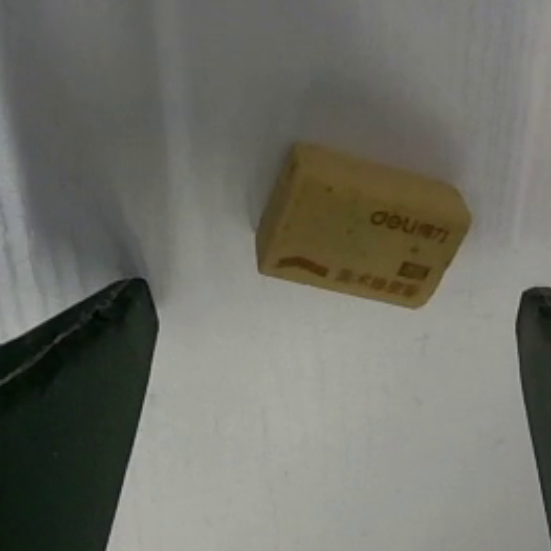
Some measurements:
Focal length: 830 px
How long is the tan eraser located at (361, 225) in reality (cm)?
3.5

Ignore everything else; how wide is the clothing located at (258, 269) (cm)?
clothing not found

